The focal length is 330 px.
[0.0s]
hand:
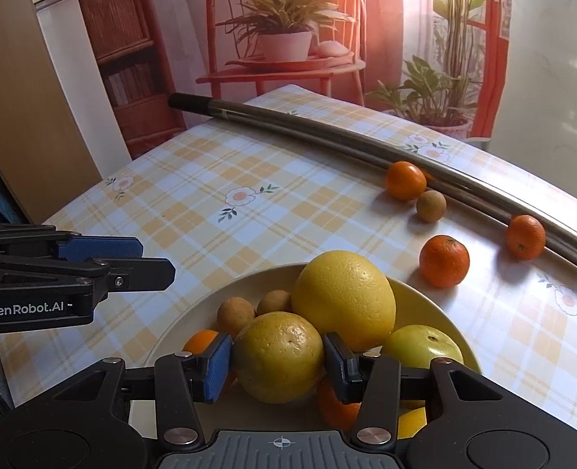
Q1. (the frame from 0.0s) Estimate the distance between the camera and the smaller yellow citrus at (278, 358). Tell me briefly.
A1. 11.7 cm from the camera.

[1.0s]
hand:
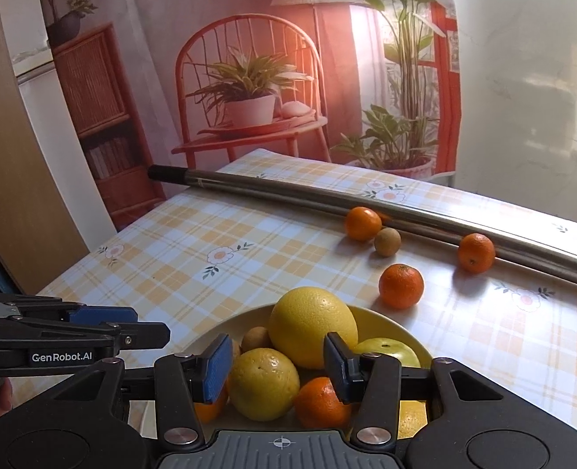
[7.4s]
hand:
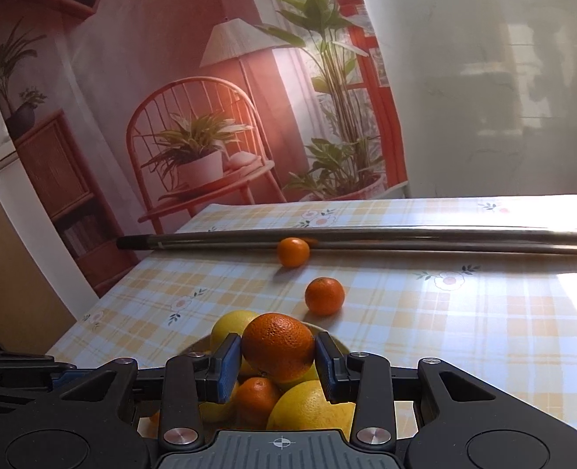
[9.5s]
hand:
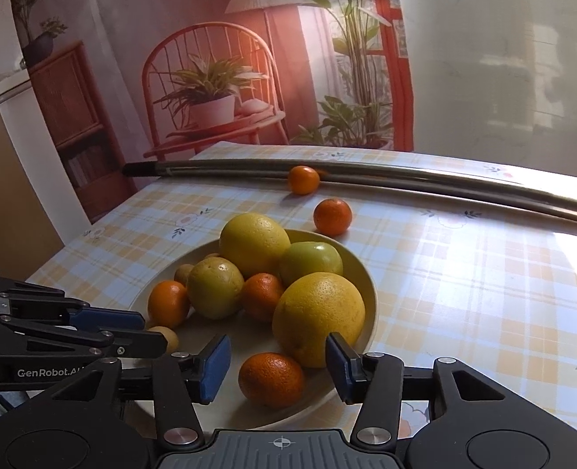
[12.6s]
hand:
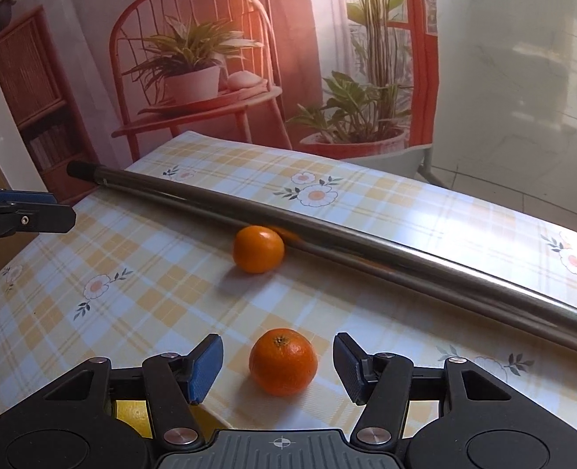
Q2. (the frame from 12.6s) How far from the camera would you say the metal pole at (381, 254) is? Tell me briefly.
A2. Around 22.0 cm.

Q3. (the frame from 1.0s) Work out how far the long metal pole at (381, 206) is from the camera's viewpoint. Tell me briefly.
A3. Roughly 35.0 cm.

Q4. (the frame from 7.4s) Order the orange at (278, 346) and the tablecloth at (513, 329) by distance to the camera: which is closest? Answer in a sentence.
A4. The orange sits closer.

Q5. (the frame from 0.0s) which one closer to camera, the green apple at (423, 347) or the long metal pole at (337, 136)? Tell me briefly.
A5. Should be the green apple.

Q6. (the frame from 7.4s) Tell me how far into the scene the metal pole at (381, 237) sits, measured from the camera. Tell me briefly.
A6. Roughly 36.1 cm.

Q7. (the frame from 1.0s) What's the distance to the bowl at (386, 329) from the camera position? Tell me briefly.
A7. Somewhere near 21.6 cm.

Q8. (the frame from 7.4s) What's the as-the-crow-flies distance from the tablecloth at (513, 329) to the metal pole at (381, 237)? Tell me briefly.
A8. 18.1 cm

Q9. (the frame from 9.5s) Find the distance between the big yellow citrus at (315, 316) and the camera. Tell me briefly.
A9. 17.5 cm or so.

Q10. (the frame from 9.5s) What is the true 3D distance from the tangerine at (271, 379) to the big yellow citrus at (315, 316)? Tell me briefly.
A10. Close to 4.2 cm.

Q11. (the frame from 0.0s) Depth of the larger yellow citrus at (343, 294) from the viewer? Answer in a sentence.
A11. I'd say 16.4 cm.

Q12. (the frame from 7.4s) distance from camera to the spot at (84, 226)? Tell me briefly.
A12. 89.2 cm from the camera.

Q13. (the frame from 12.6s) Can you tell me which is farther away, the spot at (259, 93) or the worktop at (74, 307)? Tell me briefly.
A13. Looks like the spot at (259, 93).

